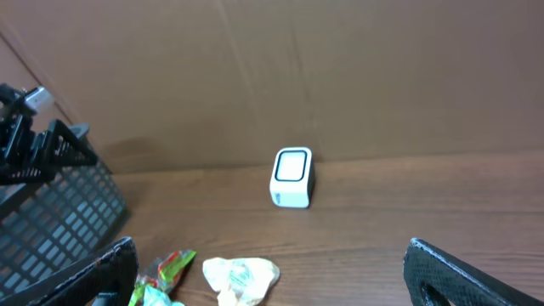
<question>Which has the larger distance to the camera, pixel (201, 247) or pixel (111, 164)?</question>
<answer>pixel (111, 164)</answer>
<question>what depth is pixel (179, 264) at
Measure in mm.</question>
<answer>559 millimeters</answer>
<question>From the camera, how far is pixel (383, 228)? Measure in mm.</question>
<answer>530 millimeters</answer>
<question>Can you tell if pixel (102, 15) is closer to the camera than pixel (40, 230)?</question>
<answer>no</answer>
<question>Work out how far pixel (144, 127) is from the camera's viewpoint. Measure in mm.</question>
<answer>883 millimeters</answer>
